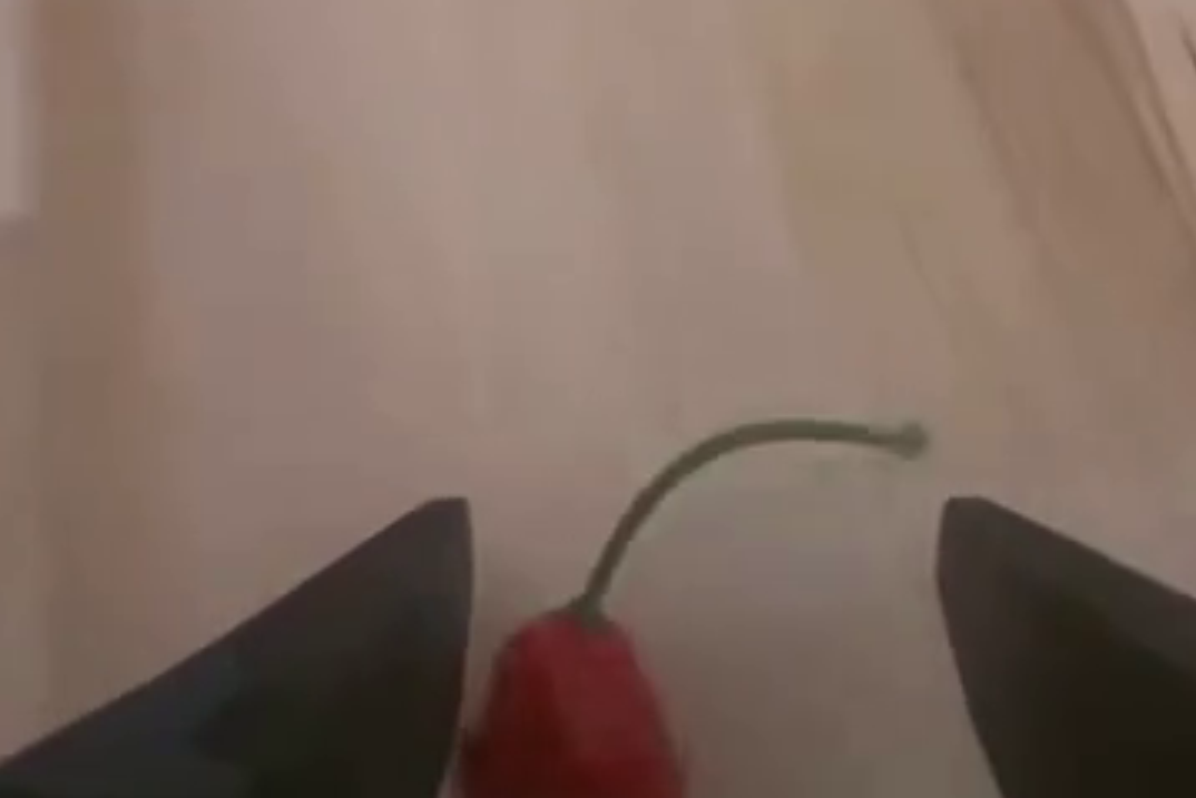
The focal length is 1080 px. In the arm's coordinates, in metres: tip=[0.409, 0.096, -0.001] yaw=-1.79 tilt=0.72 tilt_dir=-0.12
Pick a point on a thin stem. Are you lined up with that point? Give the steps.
Thin stem: at (900, 439)
Where the gripper would land if lowered vertically: (722, 545)
Offset right in the picture ~ 0.021 m
Offset up in the picture ~ 0.012 m
Picture right, in the arm's axes = (cos(yaw), sin(yaw)) = (cos(-1.79), sin(-1.79)) = (-0.217, -0.976)
Picture up, in the arm's axes = (-sin(yaw), cos(yaw)) = (0.976, -0.217)
Move = offset right * picture right + offset up * picture up = 0.021 * (-0.217, -0.976) + 0.012 * (0.976, -0.217) = (0.007, -0.023) m
New position = tip + move = (0.409, 0.096) + (0.007, -0.023) = (0.416, 0.073) m
Distance to move = sqrt(0.007**2 + (-0.023)**2) = 0.024 m
Lined up (within 0.02 m)? 0.024 >= 0.02, so no
